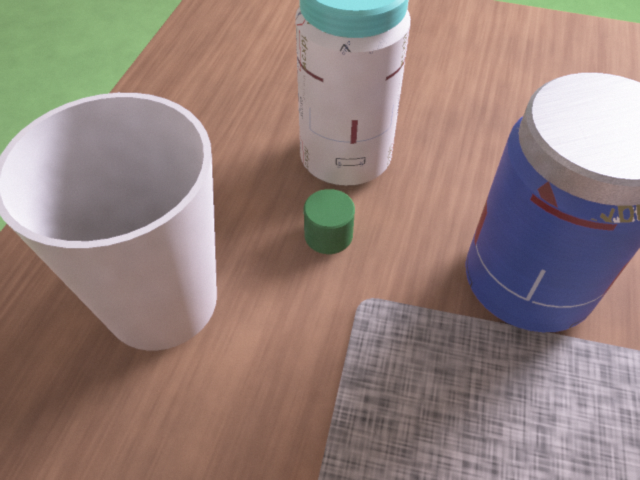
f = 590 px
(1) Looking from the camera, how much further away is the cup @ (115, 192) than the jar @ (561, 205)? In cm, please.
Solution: 6.2
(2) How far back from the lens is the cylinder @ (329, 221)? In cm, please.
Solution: 32.4
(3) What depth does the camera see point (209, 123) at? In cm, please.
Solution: 41.0
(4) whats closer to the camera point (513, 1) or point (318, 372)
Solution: point (318, 372)
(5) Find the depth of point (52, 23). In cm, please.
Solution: 177.1
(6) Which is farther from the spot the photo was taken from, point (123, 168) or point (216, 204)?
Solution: point (216, 204)
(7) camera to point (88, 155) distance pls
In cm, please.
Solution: 27.6
